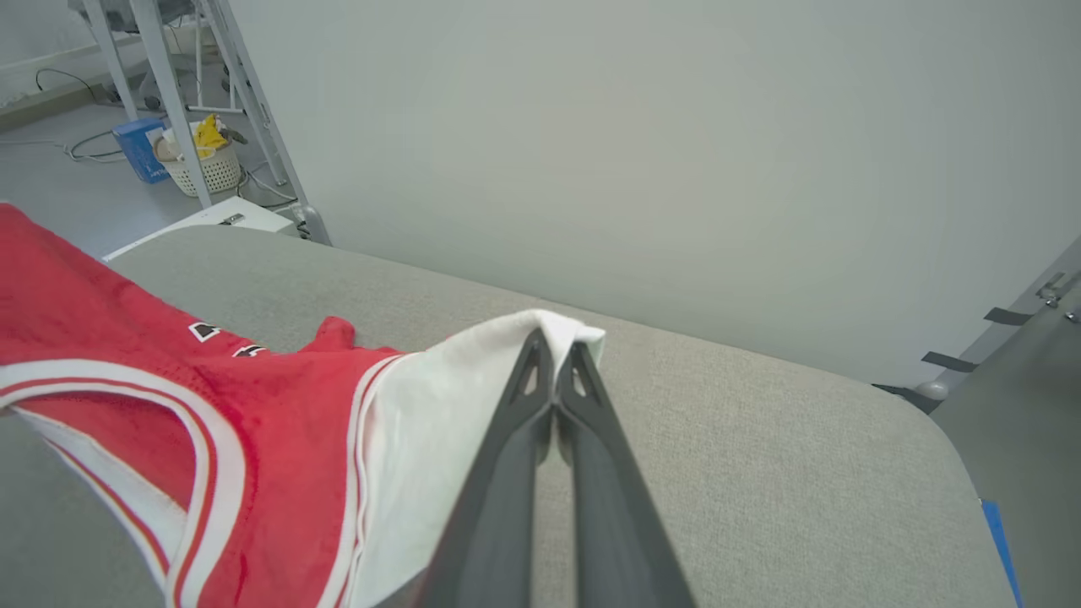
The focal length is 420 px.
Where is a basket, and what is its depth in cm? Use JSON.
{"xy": [223, 171], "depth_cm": 141.2}
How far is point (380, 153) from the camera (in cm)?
72.1
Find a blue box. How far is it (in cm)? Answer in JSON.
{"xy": [137, 133], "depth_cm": 143.3}
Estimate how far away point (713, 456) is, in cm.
35.9
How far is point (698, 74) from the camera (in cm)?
45.7
